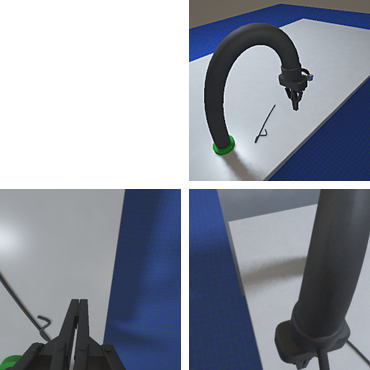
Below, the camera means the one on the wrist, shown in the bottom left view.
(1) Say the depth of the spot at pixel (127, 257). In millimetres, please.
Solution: 845
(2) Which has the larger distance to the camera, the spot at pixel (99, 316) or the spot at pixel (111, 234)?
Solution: spot at pixel (99, 316)
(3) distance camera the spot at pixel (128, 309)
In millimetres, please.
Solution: 1021
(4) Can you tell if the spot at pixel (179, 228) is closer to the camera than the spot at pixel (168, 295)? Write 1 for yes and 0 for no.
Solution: 1
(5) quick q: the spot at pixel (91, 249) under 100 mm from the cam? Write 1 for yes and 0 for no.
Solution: 0
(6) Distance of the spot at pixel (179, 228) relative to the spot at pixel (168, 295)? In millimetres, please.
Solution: 543
